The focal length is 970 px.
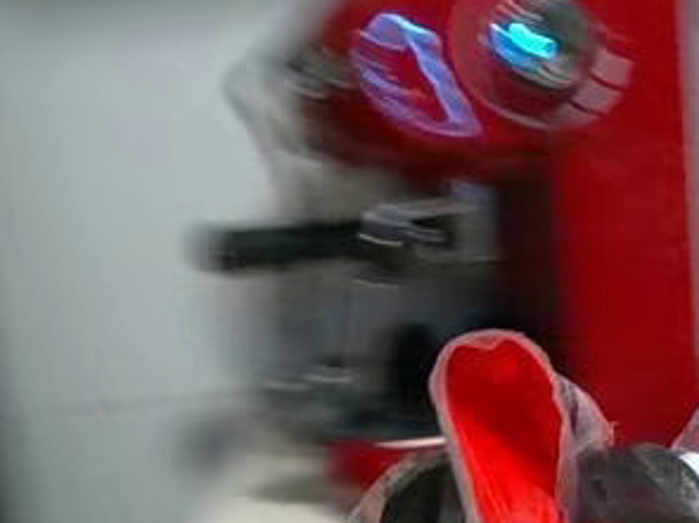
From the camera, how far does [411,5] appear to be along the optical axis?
1.431ft

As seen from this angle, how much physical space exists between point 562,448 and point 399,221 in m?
0.427

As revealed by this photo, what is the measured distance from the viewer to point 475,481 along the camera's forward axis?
7.1 cm

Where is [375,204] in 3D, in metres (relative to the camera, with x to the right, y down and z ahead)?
(0.014, -0.029, 0.521)

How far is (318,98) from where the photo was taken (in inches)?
19.03

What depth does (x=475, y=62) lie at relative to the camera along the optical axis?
43.7 centimetres

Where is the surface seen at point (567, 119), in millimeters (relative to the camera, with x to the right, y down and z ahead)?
(99, -64, 441)

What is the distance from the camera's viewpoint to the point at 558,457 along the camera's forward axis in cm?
7.5

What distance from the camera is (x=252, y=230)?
1.878 ft

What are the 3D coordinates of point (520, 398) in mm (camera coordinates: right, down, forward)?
(14, 11, 78)

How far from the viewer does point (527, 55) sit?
1.427ft

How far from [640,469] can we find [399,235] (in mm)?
421

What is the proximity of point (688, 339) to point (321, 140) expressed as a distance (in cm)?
21.1

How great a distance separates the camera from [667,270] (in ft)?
1.464

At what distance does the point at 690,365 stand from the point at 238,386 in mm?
380

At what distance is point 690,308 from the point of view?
0.447 metres
